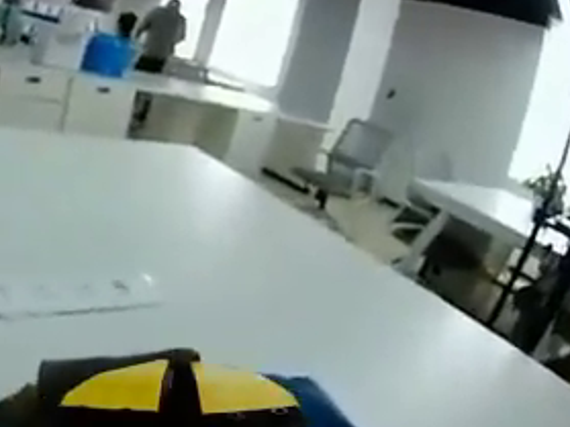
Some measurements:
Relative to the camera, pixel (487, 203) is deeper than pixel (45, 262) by 1.95 m.
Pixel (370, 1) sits 3.95 m from the camera.
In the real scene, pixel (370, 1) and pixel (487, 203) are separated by 2.60 m, point to point.
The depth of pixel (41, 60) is 1.97 m.
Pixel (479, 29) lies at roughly 4.16 m from the camera.
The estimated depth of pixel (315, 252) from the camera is 0.70 m.
